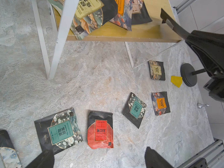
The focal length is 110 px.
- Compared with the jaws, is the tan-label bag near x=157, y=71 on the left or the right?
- right
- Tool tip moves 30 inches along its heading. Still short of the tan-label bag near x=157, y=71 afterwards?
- nope
